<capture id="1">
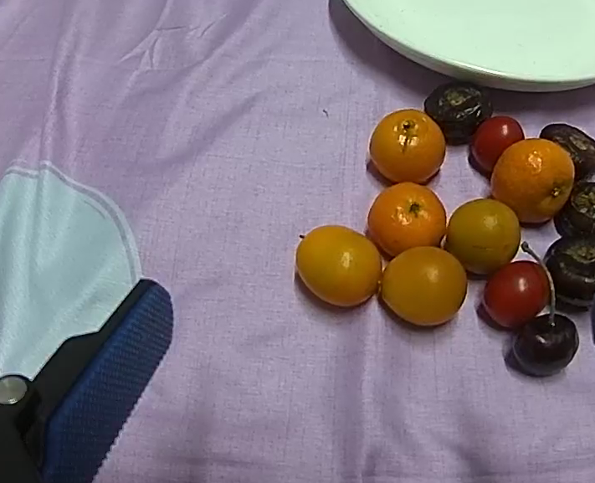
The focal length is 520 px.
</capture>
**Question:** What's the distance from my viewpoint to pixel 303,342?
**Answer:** 0.235 metres

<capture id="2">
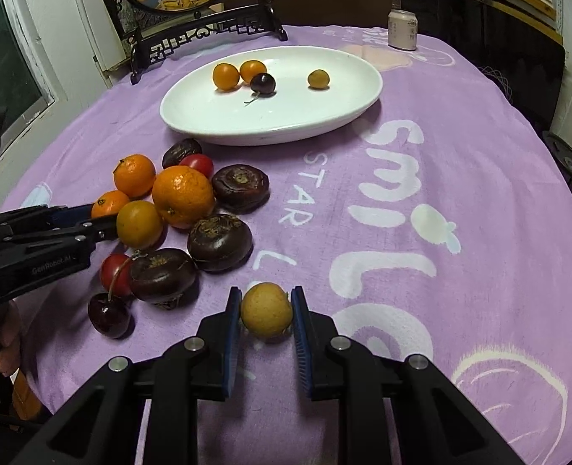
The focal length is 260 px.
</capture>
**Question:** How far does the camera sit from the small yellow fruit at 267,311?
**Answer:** 0.106 metres

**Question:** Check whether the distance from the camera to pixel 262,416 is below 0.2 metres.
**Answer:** Yes

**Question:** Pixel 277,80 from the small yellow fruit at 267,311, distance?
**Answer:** 0.311 metres

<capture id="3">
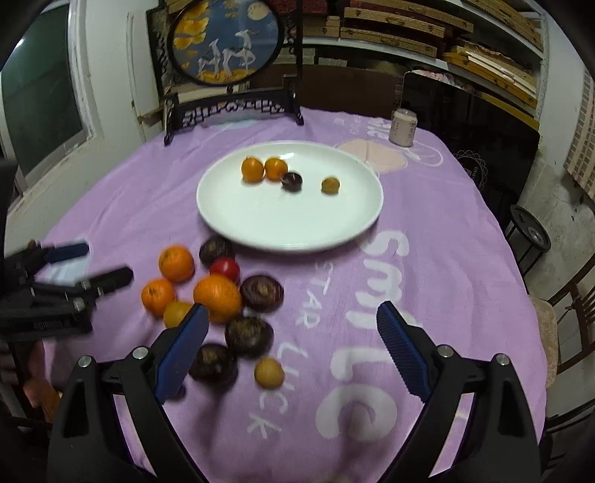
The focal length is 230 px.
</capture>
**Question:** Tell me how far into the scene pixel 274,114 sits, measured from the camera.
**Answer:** 0.603 metres

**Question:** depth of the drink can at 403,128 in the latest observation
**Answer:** 0.463 metres

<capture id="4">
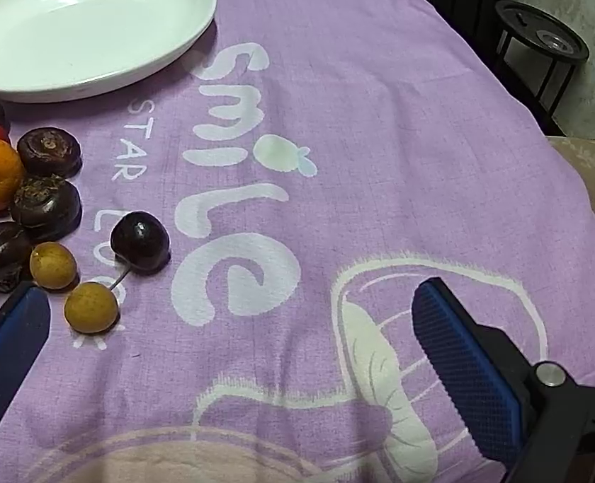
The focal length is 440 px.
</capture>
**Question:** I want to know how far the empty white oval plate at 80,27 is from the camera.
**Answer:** 0.329 metres

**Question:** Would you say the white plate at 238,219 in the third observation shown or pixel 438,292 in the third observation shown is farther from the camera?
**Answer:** The white plate at 238,219 in the third observation shown

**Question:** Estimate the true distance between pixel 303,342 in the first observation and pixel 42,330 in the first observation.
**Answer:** 0.134 metres

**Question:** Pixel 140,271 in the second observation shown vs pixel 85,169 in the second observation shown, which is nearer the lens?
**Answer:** Pixel 140,271 in the second observation shown

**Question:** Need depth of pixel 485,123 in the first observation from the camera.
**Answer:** 0.266 metres

